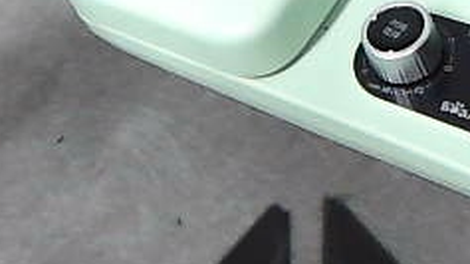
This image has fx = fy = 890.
Prompt: Jaw opening for the knob seen at (401, 42) (mm)? Answer in JSON.
Response: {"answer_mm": 32}

